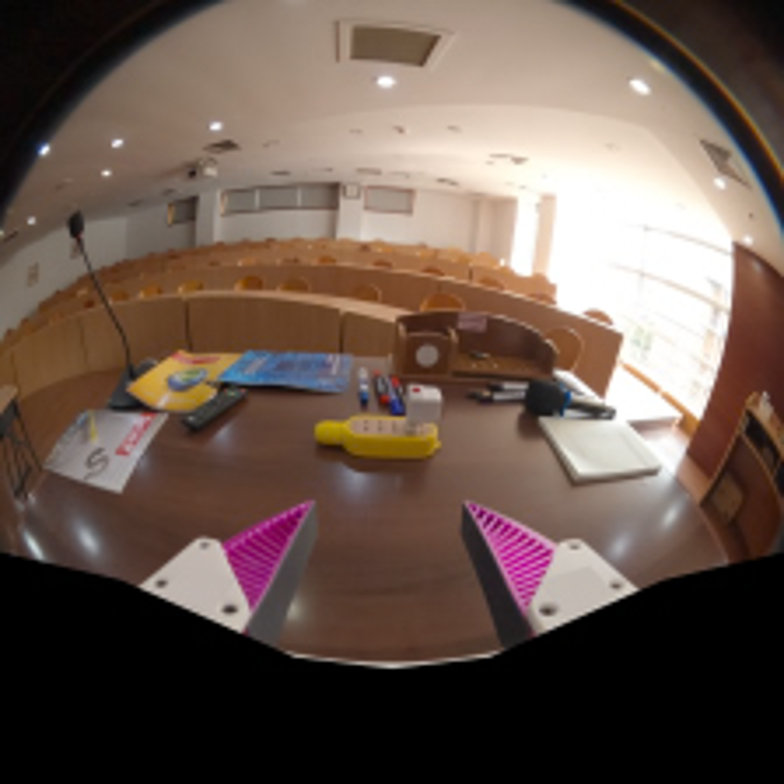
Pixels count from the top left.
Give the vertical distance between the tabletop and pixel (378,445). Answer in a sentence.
Pixel (378,445) is 1.9 cm above the tabletop.
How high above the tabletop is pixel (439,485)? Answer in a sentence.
Relative to the tabletop, the height of pixel (439,485) is 0.0 cm.
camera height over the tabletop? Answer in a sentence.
The camera is 28.8 cm above the tabletop.
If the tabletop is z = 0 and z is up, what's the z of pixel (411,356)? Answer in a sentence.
Relative to the tabletop, the height of pixel (411,356) is 5.2 cm.
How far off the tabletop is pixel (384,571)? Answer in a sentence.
Pixel (384,571) is 0.0 cm above the tabletop.
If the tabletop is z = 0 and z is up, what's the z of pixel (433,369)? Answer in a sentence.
Relative to the tabletop, the height of pixel (433,369) is 2.7 cm.
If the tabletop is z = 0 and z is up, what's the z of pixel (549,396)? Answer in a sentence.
Pixel (549,396) is 4.1 cm above the tabletop.
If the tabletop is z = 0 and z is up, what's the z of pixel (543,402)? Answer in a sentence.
Pixel (543,402) is 2.7 cm above the tabletop.
